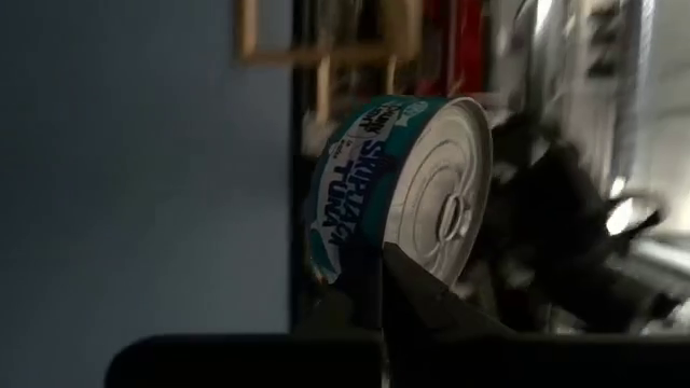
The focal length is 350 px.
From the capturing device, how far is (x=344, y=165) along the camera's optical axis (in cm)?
11.1

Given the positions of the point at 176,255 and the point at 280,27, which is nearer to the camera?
the point at 176,255

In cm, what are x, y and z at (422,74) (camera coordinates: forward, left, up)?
(320.4, -68.6, 112.2)

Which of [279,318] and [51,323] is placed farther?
[279,318]

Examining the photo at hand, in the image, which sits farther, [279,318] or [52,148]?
[279,318]

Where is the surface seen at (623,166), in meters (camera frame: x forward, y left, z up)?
(3.113, -2.488, 0.274)

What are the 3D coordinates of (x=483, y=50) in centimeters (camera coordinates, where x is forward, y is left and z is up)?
(367.5, -144.1, 155.5)

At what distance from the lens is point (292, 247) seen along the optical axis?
49.7cm

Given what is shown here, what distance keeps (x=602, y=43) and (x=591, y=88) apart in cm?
44.3

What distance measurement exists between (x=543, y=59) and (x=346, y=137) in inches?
176.70

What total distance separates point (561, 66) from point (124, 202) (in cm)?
452.4

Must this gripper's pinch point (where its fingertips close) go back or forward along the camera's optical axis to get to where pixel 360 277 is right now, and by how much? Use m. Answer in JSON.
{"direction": "back", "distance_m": 0.030}

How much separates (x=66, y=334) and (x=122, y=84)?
14.6 cm

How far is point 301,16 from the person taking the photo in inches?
18.73

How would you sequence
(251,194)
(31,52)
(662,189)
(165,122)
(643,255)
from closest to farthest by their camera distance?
(31,52) → (165,122) → (251,194) → (643,255) → (662,189)

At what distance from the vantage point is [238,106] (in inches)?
13.69

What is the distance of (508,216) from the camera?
229mm

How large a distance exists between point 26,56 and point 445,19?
3.90 meters

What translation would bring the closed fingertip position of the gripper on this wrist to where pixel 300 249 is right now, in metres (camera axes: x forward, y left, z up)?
(0.394, 0.078, -0.056)

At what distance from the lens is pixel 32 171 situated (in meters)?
0.17

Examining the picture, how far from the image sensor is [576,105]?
12.061 feet

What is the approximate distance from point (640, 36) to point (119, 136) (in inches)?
165.60

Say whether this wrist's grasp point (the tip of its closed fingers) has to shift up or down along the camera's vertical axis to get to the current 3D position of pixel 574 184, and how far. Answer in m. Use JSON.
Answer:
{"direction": "up", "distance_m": 0.027}

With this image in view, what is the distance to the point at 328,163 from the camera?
0.12 m

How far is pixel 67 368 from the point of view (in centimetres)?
18.5

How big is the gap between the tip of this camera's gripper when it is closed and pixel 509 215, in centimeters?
15.4

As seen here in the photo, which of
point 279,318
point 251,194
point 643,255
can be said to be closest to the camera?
point 251,194
